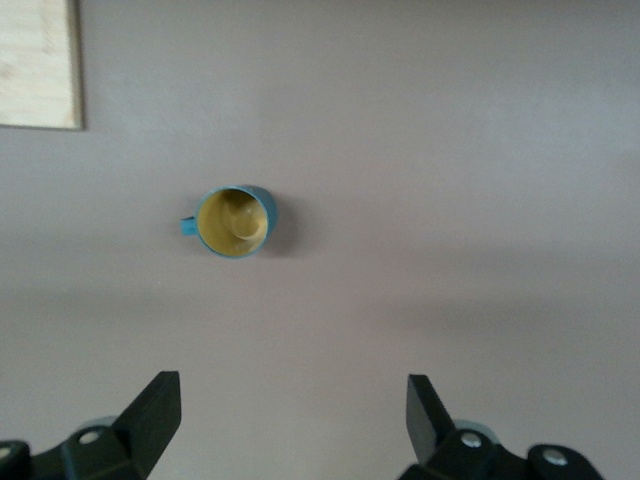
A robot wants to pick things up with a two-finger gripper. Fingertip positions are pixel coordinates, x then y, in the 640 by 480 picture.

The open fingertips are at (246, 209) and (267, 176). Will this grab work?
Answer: Yes

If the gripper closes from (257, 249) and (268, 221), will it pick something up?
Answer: No

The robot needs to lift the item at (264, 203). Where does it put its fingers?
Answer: [[250, 200], [262, 182]]

